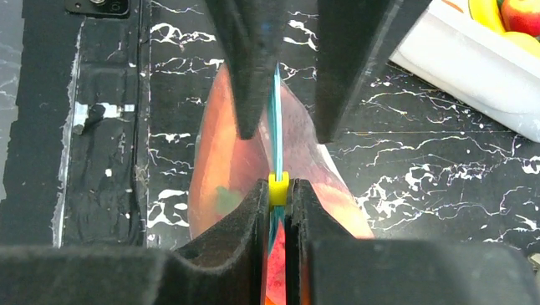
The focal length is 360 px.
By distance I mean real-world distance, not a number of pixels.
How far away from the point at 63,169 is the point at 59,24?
0.171 meters

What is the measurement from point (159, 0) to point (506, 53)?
40.6 cm

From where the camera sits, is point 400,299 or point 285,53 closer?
point 400,299

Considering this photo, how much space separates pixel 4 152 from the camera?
386 mm

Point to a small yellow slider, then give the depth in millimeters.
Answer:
(278, 184), 137 millimeters

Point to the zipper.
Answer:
(275, 124)

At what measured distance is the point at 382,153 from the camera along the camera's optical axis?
0.454 m

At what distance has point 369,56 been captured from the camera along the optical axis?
132 mm

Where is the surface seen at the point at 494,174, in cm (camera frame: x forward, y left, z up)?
(47.4, -31.0, -3.0)

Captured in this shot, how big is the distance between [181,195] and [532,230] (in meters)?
0.458

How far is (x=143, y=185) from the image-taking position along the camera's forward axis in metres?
0.401

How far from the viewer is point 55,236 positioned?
0.371 m

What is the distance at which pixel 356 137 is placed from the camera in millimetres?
454

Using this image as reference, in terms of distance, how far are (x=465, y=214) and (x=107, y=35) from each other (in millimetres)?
494

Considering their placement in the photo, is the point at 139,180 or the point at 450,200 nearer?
the point at 139,180

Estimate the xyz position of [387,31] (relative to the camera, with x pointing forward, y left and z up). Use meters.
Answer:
(0.125, -0.042, 0.043)

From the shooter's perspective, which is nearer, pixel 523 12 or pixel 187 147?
pixel 187 147

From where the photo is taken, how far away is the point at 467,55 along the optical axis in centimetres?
38.6

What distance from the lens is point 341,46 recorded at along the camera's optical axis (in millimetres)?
147
